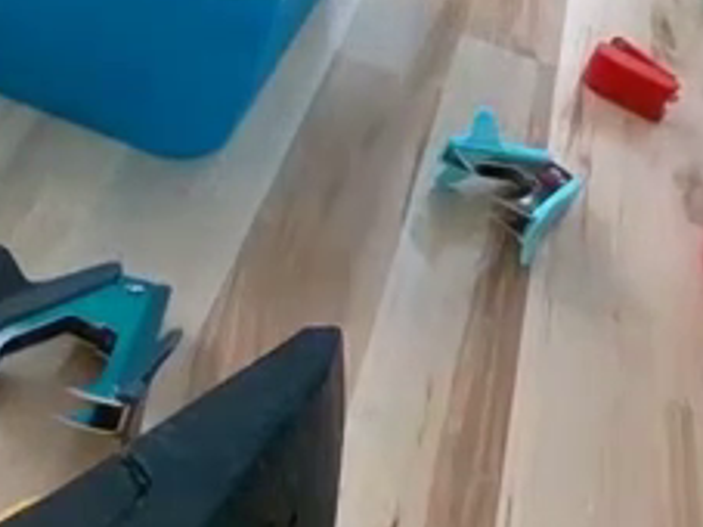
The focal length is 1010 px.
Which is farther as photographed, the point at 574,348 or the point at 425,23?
the point at 425,23

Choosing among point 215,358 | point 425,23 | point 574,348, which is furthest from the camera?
point 425,23

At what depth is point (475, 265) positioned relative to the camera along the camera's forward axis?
32.3cm

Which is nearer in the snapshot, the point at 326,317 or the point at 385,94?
the point at 326,317

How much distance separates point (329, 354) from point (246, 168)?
233mm

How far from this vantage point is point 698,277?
0.348 meters

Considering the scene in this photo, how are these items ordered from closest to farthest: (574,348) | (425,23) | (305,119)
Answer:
(574,348)
(305,119)
(425,23)

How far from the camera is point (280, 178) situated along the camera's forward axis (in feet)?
1.076

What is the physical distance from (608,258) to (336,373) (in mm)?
259

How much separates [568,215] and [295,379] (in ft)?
0.907

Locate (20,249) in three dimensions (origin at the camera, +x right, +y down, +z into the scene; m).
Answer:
(-0.088, -0.004, 0.280)

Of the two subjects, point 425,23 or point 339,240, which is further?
point 425,23

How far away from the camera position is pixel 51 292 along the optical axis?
0.247 meters

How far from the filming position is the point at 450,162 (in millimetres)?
335

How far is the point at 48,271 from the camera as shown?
0.911 feet

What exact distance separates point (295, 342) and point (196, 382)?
0.166 meters

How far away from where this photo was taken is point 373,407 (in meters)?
0.273

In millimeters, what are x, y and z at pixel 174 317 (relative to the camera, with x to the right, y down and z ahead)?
(-47, 14, 277)

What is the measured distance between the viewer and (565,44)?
44.1cm

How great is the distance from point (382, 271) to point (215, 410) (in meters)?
0.225

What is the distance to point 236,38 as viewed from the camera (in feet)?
0.917

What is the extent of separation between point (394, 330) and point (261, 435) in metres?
0.215

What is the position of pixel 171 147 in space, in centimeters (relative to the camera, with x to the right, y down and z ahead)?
(-5.4, -3.6, 31.5)
